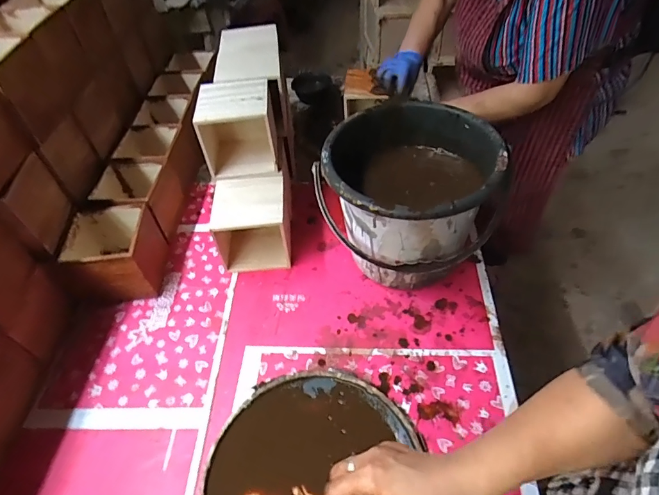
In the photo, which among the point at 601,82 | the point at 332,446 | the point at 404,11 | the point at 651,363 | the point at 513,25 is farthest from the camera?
the point at 404,11

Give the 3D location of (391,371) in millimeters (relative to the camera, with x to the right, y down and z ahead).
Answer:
(96, 193, 636)

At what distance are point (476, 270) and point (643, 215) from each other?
1.378 meters

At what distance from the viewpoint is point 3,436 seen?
1.872 ft

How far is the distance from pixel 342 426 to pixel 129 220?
51.7 centimetres

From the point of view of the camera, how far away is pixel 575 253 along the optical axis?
62.95 inches

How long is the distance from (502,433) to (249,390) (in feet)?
1.302

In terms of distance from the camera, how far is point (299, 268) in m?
0.775

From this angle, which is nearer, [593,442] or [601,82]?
[593,442]

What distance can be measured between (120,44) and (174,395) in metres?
0.738

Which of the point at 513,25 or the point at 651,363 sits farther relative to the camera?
the point at 513,25

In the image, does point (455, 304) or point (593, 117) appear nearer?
point (455, 304)

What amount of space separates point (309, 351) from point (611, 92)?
796 millimetres

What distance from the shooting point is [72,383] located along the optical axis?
0.655 m

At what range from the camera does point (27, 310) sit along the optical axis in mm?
622

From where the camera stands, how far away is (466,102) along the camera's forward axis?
830 millimetres

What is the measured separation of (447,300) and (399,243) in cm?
17.3

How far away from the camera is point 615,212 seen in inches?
65.40

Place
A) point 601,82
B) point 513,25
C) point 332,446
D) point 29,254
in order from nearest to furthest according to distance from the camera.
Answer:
point 332,446
point 29,254
point 513,25
point 601,82

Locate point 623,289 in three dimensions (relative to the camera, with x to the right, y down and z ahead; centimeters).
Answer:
(113.0, 16.1, 157.3)

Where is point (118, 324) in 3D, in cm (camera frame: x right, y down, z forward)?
(-37.3, 13.6, 72.1)

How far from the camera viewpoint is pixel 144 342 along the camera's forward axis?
0.693m

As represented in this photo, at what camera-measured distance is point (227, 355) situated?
676mm
